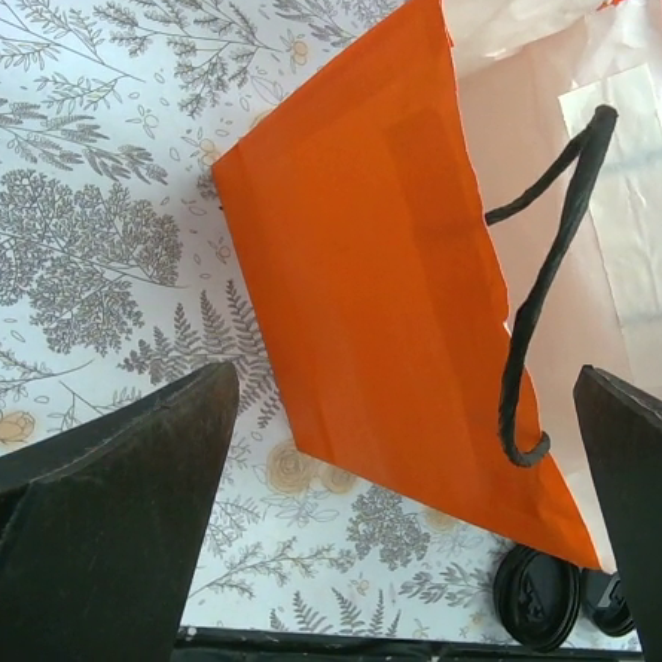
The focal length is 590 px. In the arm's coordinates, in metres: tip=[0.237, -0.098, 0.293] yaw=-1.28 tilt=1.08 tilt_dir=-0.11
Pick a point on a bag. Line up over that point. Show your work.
Bag: pixel (372, 307)
Going straight down, the gripper lands at: (157, 361)
Gap right in the image ~ 0.061 m
Gap up in the image ~ 0.029 m
Image right, in the arm's axes = (cos(yaw), sin(yaw)) = (cos(-1.28), sin(-1.28)) = (0.287, -0.958)
Image up, in the arm's axes = (-sin(yaw), cos(yaw)) = (0.958, 0.287)
Move = gap right * image right + gap up * image up = 0.061 * (0.287, -0.958) + 0.029 * (0.958, 0.287) = (0.045, -0.050) m
Goal = tip + move = (0.237, -0.098) + (0.045, -0.050) = (0.282, -0.148) m
Length of the move = sqrt(0.045**2 + (-0.050)**2) = 0.067 m
Lined up before moving (within 0.02 m)? 0.067 >= 0.02, so no
